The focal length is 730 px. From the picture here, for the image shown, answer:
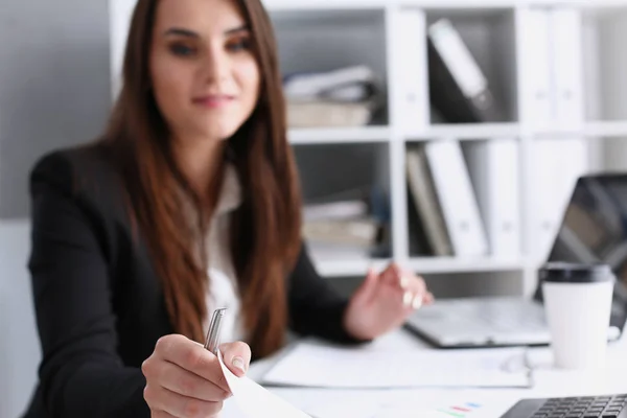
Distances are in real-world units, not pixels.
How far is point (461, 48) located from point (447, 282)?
0.69 metres

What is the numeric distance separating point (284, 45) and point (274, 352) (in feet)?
3.28

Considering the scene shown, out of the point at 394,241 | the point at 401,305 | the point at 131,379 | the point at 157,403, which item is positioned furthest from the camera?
the point at 394,241

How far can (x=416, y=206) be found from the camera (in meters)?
1.82

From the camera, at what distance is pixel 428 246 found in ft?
6.09

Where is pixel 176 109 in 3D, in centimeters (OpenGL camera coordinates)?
(-25, 18, -135)

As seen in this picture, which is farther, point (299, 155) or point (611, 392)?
point (299, 155)

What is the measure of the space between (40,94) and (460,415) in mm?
1466

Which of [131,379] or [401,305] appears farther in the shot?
[401,305]

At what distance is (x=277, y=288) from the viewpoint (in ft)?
4.63

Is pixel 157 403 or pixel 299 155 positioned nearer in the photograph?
pixel 157 403

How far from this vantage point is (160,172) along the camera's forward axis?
4.34ft

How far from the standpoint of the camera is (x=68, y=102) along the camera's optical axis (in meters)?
1.87

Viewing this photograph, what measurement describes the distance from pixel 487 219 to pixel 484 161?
143 millimetres

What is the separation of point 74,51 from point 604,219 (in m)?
1.32

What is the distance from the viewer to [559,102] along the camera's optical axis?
180 cm

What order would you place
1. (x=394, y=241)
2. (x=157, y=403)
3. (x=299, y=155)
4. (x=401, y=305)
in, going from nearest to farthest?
1. (x=157, y=403)
2. (x=401, y=305)
3. (x=394, y=241)
4. (x=299, y=155)

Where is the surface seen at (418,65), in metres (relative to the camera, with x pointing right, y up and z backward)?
(0.25, 0.35, -1.77)

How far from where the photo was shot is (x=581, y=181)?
55.8 inches

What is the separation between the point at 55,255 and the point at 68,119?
87cm

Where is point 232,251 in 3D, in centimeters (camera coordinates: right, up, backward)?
(-16, -8, -142)

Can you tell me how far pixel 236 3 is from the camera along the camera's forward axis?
136cm

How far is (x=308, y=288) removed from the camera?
1.53 metres
